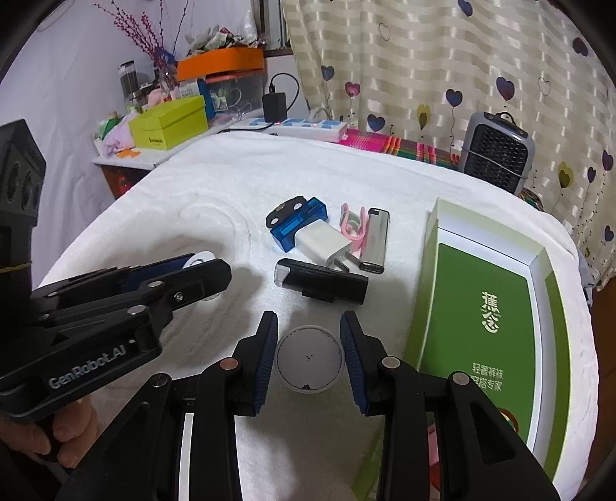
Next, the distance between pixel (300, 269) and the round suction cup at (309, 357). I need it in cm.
7.3
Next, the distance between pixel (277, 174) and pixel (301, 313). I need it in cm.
20.1
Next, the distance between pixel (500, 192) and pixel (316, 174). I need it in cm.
27.4
